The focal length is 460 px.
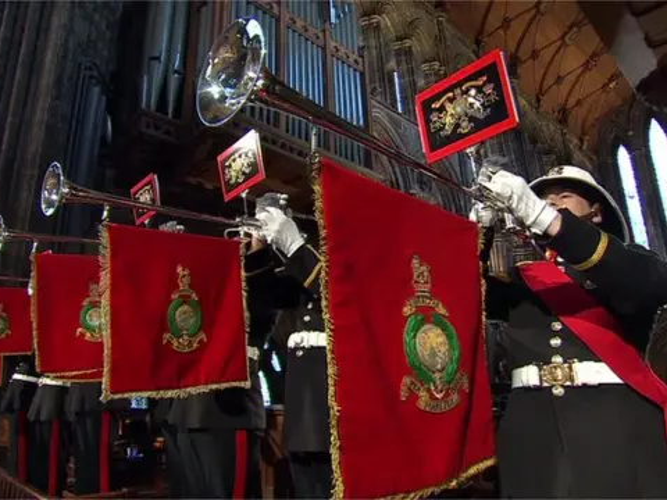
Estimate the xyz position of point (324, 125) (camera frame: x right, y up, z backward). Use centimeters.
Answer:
(-3, 38, -139)

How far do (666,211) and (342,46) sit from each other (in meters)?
11.9

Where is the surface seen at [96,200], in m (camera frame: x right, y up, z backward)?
(-1.39, 0.29, -2.57)

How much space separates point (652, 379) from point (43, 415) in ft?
13.4

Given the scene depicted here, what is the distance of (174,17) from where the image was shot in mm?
5892

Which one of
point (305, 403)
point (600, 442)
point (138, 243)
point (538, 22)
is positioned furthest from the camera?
point (538, 22)

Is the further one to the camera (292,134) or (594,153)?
(594,153)

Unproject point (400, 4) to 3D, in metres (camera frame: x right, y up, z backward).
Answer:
(1.70, 6.31, -12.02)

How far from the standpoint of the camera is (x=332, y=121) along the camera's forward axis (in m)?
1.47

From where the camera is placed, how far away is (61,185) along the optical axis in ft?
8.64

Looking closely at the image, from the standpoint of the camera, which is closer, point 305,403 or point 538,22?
point 305,403

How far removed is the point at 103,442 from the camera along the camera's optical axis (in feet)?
11.0

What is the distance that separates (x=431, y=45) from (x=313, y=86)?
806cm

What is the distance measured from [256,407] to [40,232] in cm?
412

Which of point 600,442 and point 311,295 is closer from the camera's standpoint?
point 600,442

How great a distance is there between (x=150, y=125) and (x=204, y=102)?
2.94 m

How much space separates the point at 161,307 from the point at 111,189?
166 inches

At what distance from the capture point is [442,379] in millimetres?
1337

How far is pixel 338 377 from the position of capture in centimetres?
110

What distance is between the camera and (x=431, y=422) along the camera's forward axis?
1276mm

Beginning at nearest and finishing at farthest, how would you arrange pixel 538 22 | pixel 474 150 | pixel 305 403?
pixel 474 150 < pixel 305 403 < pixel 538 22

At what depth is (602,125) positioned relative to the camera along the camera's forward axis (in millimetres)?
14650

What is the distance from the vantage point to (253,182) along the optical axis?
307cm
